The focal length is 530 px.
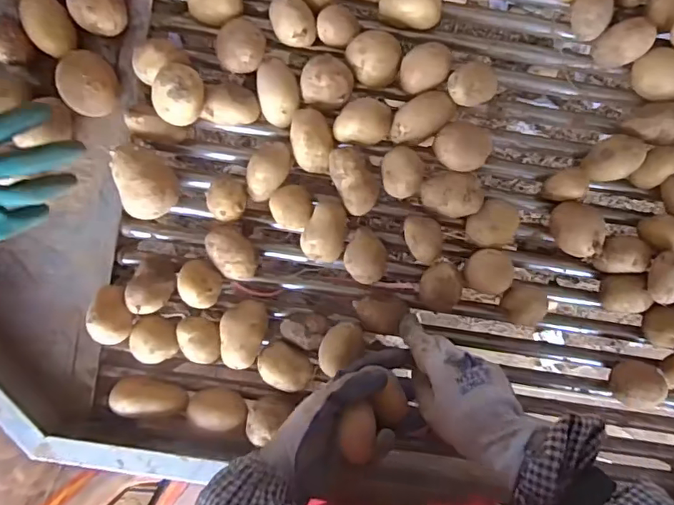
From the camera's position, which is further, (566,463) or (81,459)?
(81,459)

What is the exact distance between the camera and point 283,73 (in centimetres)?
53.9

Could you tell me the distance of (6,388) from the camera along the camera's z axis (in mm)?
553

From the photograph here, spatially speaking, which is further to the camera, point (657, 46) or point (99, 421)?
point (99, 421)

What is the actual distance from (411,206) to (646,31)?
0.939 ft

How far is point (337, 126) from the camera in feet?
1.713

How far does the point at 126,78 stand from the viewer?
58.0 centimetres

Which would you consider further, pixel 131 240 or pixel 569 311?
pixel 569 311

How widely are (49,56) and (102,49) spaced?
0.049 meters

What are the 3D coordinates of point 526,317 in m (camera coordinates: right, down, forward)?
(0.187, 0.064, 0.494)

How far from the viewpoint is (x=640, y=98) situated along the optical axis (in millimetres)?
524

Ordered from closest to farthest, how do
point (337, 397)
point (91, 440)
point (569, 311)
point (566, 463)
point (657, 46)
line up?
point (566, 463) → point (337, 397) → point (657, 46) → point (91, 440) → point (569, 311)

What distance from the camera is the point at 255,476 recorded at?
43.2cm

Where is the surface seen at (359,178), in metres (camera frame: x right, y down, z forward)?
(0.026, -0.072, 0.519)

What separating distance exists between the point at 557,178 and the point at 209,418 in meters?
0.424

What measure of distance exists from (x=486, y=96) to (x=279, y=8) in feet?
0.723

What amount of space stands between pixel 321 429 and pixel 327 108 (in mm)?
309

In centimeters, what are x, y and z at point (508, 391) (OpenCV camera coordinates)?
(15.2, 12.3, 44.5)

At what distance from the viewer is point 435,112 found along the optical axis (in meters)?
0.522

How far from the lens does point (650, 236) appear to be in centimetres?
50.8

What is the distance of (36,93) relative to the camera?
0.573 metres

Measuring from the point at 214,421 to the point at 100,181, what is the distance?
27.5 cm

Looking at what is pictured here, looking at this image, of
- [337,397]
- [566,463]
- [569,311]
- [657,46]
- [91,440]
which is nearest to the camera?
[566,463]
